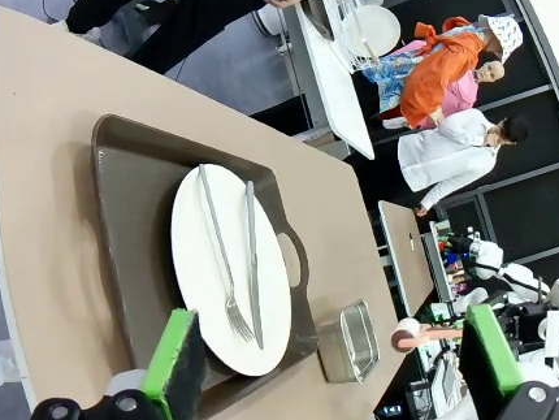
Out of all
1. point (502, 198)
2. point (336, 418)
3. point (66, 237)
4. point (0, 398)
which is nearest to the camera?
point (66, 237)

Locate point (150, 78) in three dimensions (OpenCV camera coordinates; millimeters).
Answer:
(-157, -155, 537)

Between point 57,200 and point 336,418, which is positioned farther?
point 336,418

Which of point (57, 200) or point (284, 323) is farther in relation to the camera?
point (284, 323)

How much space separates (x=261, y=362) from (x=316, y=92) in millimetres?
1059

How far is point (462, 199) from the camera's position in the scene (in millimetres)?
4455

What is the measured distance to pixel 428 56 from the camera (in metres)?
2.012

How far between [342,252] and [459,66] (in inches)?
52.74

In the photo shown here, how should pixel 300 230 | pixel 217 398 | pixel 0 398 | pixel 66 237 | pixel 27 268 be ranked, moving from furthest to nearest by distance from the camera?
pixel 0 398 → pixel 300 230 → pixel 217 398 → pixel 66 237 → pixel 27 268

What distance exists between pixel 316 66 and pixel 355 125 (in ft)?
1.135

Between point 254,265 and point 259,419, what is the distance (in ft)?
0.632

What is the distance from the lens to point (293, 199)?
856 mm

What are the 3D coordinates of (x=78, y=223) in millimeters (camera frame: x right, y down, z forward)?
(-170, 12, 376)

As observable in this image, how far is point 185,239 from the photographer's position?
0.481 metres

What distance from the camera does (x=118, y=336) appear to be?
1.249ft

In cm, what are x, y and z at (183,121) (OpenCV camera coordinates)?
(-12.2, -11.1, 58.4)

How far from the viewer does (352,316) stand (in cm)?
86.4

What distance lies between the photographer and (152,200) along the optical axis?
0.476 m

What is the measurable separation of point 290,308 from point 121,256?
298 mm

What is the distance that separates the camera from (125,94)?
0.483 m

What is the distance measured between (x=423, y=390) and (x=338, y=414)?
1.941 m

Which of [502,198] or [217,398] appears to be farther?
[502,198]

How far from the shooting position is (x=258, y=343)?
557mm
